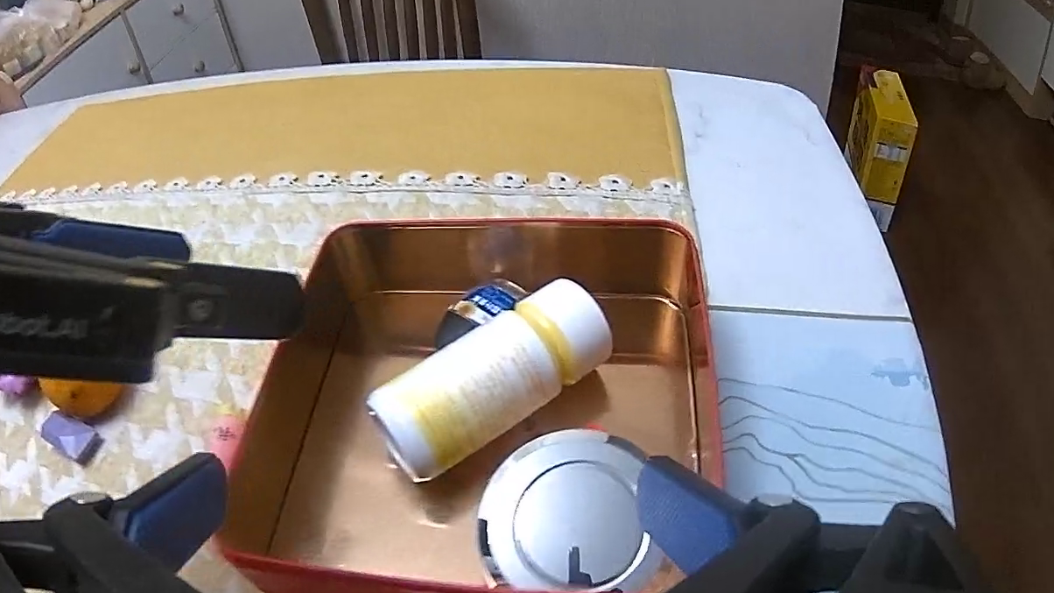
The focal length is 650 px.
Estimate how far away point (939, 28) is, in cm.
197.2
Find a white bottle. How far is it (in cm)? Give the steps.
Position in the image: (499, 374)
Opposite edges: (466, 334), (520, 420)
Size in the image = sqrt((520 - 466)^2 + (420 - 334)^2) = 102 px
Physical size ≈ 4.4 cm
Distance = focal length * physical size / size in the image = 650 * 4.4 / 102 = 28.0 cm
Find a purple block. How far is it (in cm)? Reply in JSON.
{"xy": [71, 437], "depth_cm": 32.8}
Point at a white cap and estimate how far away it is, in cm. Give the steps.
Position in the image: (562, 302)
Opposite edges: (543, 286), (596, 366)
Size in the image = sqrt((596 - 543)^2 + (366 - 286)^2) = 96 px
Physical size ≈ 4.3 cm
Distance = focal length * physical size / size in the image = 650 * 4.3 / 96 = 29.1 cm
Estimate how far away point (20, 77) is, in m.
0.82
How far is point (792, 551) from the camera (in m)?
0.07
